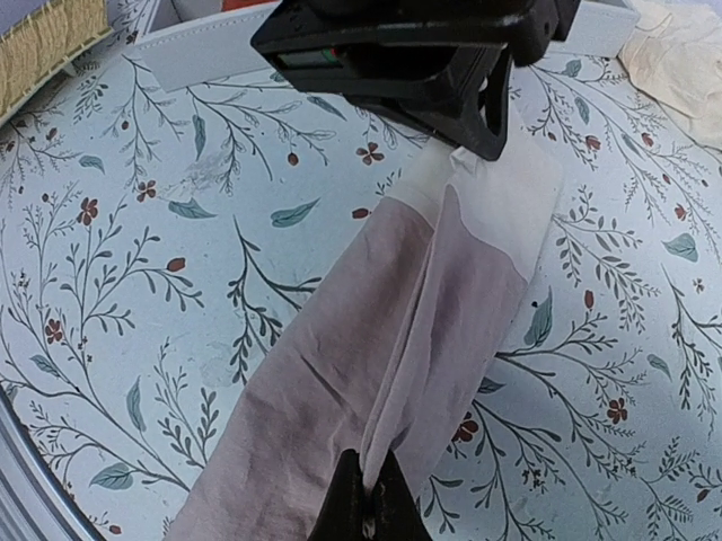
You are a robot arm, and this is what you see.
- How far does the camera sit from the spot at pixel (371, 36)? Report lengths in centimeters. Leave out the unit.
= 8.4
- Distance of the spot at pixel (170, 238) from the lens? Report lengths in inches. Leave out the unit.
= 7.5
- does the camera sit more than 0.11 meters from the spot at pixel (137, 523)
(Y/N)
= Y
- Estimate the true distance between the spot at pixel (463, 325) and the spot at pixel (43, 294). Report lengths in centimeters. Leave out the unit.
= 24.5
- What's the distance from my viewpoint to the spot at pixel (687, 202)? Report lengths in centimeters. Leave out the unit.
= 19.4
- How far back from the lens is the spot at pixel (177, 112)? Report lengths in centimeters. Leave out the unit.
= 21.6
